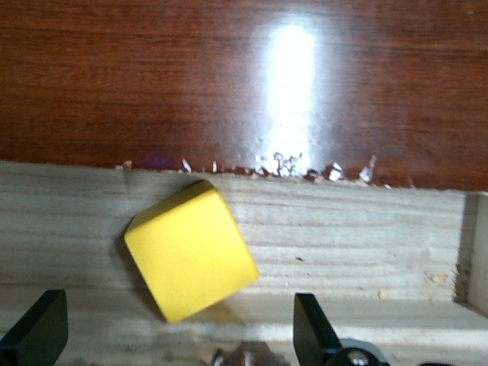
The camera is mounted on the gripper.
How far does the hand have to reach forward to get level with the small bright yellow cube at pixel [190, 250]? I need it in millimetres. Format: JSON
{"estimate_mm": 19}
